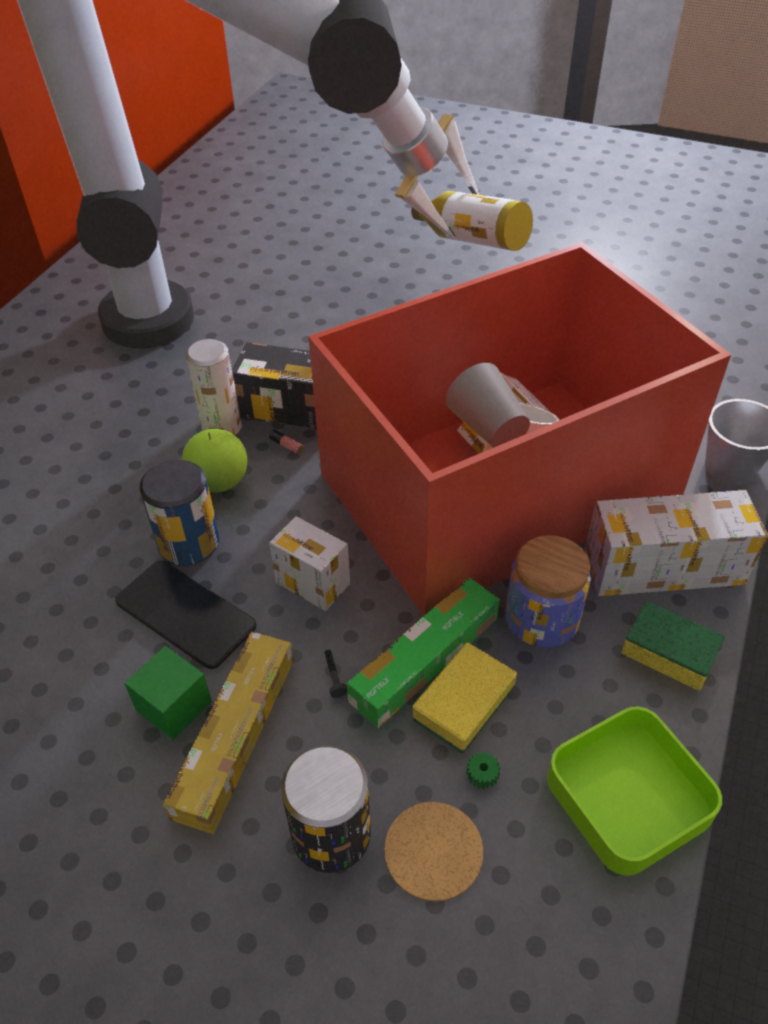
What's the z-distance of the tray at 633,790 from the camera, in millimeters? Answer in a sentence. The range from the camera to the tray at 633,790 is 869 millimetres.
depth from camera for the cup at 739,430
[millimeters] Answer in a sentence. In this image, the depth of the cup at 739,430 is roughly 1159 millimetres.
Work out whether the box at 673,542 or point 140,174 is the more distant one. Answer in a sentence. Of the box at 673,542 and point 140,174, the one farther from the camera is point 140,174.
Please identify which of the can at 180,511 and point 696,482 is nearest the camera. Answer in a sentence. Of the can at 180,511 and point 696,482, nearest the camera position is the can at 180,511.
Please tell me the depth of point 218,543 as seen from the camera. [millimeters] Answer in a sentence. The distance between the lens and point 218,543 is 1083 millimetres.
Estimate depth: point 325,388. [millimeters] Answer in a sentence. Point 325,388 appears at a camera distance of 1017 millimetres.
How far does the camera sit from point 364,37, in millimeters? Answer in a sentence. The camera is separated from point 364,37 by 1007 millimetres.
